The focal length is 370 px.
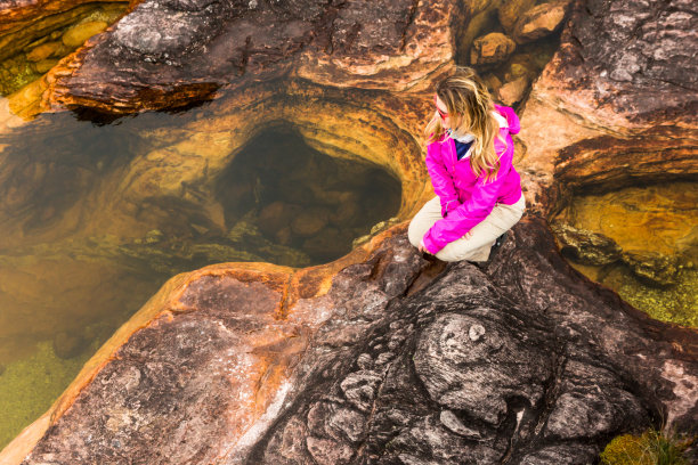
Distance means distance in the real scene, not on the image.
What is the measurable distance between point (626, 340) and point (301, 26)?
12.0 feet

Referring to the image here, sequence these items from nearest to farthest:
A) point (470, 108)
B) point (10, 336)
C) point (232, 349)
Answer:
point (470, 108)
point (232, 349)
point (10, 336)

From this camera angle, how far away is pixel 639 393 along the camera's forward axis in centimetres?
194

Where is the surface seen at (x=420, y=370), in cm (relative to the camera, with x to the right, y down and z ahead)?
(37, 72, 193)

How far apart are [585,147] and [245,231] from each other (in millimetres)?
3810

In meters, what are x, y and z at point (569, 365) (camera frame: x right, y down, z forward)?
(1.18, 0.71, 1.99)

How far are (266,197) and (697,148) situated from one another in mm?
4468

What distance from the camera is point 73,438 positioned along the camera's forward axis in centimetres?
231

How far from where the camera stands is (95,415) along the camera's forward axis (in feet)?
7.77

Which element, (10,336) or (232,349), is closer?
(232,349)

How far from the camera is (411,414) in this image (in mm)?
1854

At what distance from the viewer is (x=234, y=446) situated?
2.21 m

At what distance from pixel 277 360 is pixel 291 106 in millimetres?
2832

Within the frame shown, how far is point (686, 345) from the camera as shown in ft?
7.18

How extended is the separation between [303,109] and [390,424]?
11.1 ft

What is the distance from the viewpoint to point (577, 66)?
3.34 metres

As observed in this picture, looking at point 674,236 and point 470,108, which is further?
point 674,236

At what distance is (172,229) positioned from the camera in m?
4.40

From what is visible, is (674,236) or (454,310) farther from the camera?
(674,236)

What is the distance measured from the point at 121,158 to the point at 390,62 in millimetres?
3063

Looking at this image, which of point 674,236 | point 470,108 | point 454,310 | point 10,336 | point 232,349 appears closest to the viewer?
point 470,108

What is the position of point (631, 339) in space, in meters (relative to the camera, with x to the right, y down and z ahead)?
(1.69, 0.64, 2.23)

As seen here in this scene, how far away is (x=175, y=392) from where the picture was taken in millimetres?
2426
